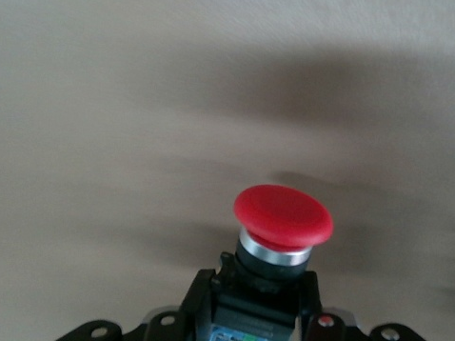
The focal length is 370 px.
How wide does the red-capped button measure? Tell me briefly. The breadth of the red-capped button is about 0.036 m.
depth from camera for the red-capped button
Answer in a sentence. The distance between the camera and the red-capped button comes out to 0.138 m.
